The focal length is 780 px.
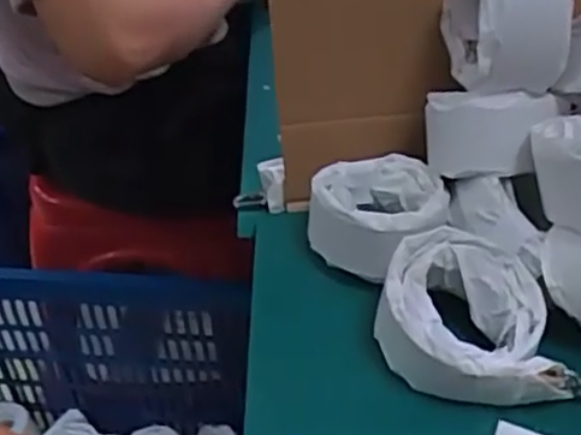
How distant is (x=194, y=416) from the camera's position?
117.8 cm

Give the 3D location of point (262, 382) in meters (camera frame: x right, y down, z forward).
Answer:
(-0.018, 0.105, 0.501)

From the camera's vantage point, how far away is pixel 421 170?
54.0cm

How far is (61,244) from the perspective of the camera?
3.645 feet

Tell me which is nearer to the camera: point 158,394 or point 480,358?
point 480,358

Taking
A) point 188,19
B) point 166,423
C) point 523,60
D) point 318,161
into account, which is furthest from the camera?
point 166,423

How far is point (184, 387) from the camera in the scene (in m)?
1.227

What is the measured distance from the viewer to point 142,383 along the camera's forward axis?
1.202 metres

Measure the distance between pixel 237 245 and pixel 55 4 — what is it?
47.0cm

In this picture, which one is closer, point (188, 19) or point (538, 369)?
point (538, 369)

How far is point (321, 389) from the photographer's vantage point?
48.1cm

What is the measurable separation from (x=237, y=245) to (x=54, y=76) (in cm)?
33.4

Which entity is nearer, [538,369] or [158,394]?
[538,369]

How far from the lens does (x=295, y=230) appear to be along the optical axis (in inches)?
22.88

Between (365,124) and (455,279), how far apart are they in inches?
5.75

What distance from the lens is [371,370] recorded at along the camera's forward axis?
1.581 feet

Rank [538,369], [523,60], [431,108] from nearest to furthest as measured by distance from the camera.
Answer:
[538,369] < [523,60] < [431,108]

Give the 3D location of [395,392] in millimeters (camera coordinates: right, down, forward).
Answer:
(63, 105, 471)

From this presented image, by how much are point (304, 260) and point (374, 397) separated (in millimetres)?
127

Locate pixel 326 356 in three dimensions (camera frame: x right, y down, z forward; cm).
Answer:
(2.3, 8.8, 50.0)

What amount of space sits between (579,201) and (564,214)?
0.018m

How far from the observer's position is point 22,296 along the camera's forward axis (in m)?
1.066
